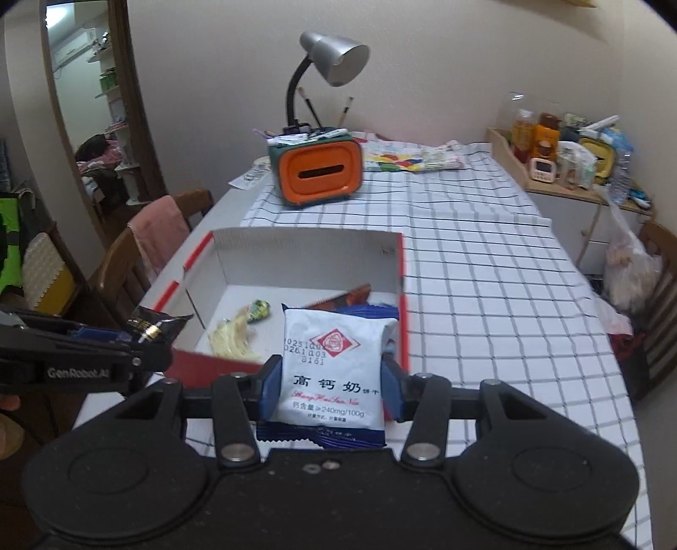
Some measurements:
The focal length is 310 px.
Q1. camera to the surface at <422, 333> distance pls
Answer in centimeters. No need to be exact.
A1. Somewhere near 41 centimeters.

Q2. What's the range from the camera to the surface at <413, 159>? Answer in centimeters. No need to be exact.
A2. 83 centimeters.

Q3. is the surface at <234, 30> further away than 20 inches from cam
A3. Yes.

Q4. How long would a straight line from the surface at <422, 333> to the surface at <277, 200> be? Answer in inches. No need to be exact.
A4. My estimate is 18 inches.

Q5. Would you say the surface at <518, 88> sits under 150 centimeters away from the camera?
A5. Yes.

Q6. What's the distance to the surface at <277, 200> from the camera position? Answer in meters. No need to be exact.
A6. The surface at <277, 200> sits about 0.70 meters away.

